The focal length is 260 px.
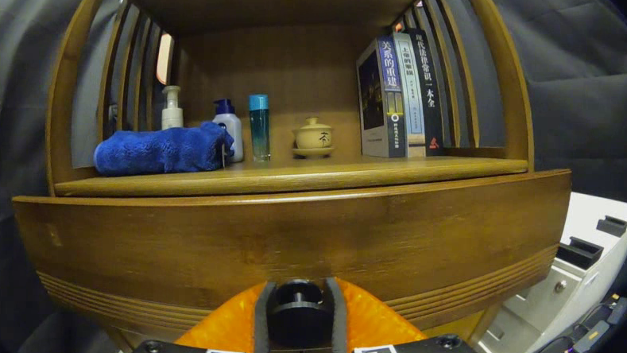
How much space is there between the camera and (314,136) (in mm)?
530

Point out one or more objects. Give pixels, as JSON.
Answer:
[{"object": "drawer", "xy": [293, 238]}, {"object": "knob", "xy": [297, 311]}]

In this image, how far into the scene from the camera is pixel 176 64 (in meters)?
0.570

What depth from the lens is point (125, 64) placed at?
1.117 feet

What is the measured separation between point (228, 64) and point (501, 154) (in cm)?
63.2

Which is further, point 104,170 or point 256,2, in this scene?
point 256,2

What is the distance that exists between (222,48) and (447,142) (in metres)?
0.591

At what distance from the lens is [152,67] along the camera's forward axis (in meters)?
0.456

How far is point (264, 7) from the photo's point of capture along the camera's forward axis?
0.468m

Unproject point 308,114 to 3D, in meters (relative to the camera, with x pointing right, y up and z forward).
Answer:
(-0.010, 0.173, 0.612)

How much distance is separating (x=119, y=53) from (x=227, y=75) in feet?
0.985

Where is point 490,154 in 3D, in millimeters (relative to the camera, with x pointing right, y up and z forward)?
(243, 34, 295)

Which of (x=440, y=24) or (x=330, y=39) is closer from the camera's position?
(x=440, y=24)

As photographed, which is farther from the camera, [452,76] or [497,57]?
[452,76]

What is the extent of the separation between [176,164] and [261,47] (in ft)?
1.542

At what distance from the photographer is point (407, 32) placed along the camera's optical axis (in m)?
0.396

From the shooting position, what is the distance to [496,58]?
0.782ft

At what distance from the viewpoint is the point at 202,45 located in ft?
1.875
